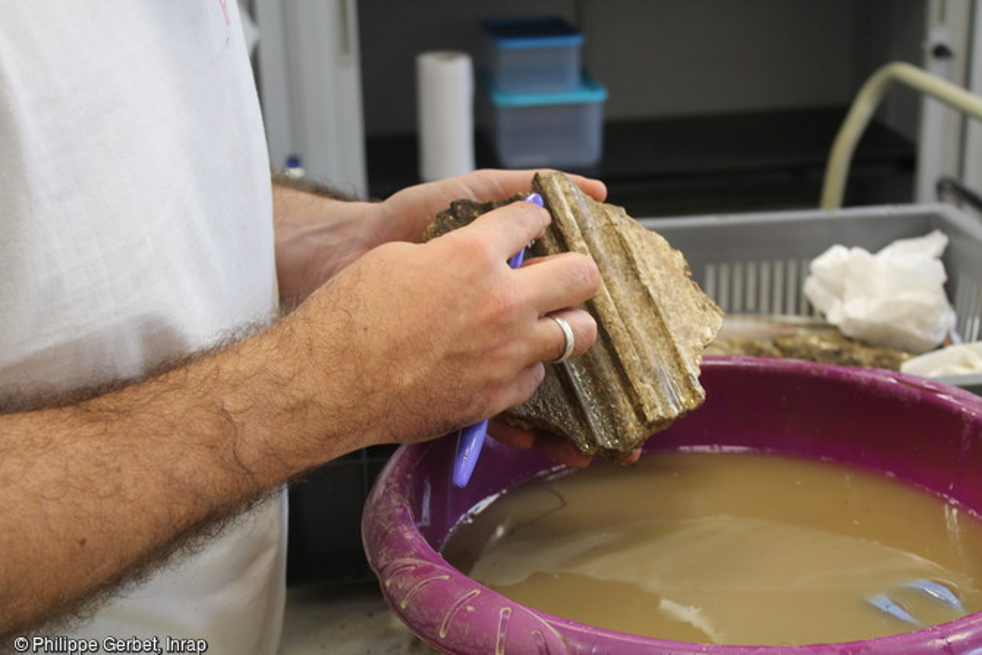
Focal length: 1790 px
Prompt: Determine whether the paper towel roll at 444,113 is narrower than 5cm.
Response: no

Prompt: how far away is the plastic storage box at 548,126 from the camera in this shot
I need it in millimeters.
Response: 3026mm

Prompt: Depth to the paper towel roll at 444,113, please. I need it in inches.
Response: 110.4in

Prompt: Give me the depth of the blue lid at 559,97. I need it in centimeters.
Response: 296.3cm

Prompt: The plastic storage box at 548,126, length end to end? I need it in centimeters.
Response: 18.8cm

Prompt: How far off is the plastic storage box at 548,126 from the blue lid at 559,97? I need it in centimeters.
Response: 7.7cm

